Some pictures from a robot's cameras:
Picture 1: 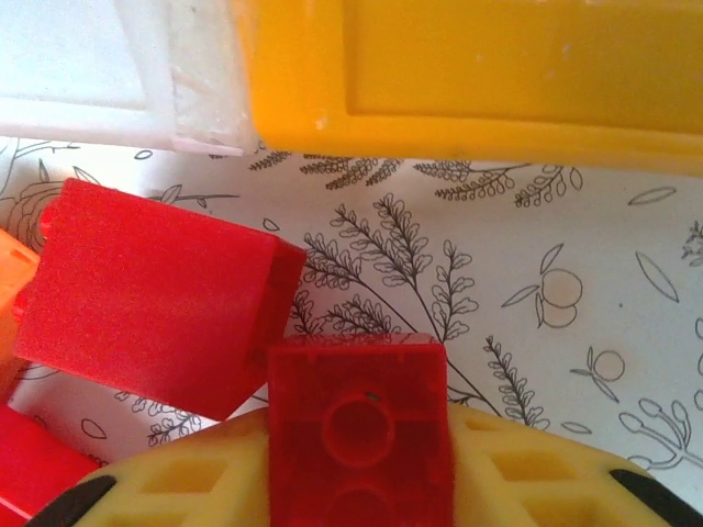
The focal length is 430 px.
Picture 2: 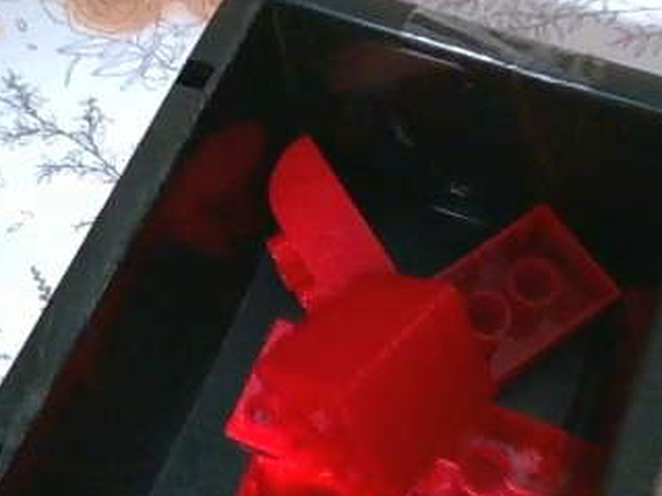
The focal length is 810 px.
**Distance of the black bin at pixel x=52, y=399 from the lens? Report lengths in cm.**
15.6cm.

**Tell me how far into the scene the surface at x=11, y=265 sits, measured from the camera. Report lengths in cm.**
25.3cm.

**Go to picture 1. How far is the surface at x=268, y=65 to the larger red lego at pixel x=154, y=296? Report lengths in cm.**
4.0cm.

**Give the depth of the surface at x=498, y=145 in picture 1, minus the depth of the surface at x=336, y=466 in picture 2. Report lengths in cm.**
-11.6cm.

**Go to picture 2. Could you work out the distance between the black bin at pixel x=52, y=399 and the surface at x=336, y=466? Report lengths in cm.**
6.6cm.

